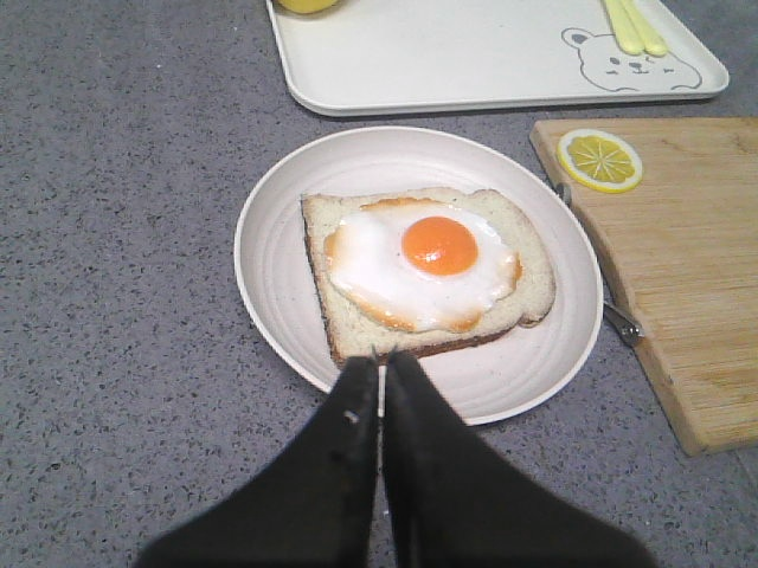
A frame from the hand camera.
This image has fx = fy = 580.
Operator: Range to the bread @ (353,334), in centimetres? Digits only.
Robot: 28.5
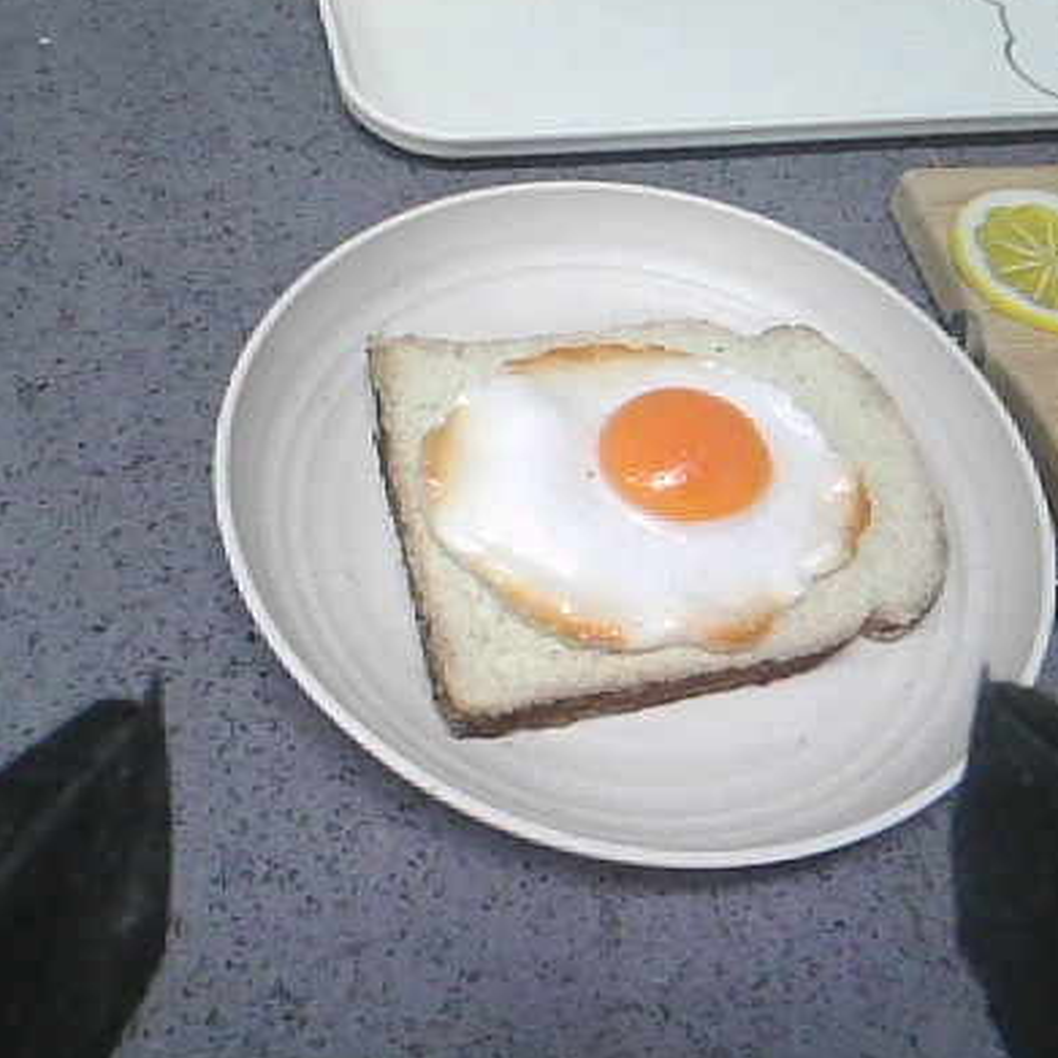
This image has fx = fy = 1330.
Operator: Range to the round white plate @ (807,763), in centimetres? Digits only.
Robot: 29.5
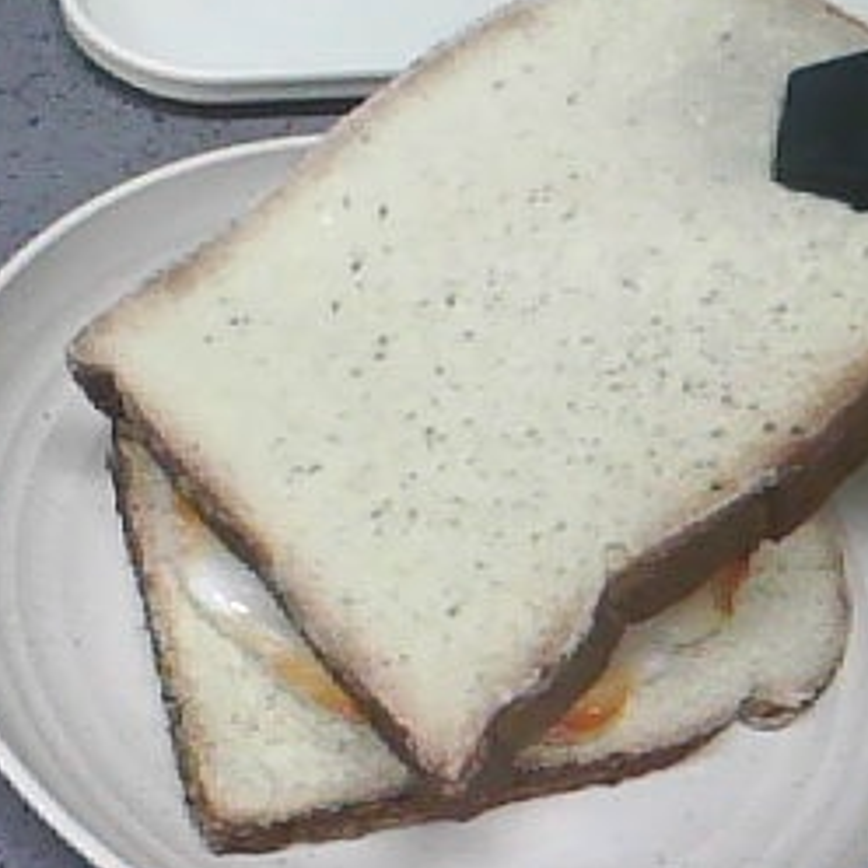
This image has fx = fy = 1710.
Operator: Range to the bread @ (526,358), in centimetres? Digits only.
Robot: 27.2
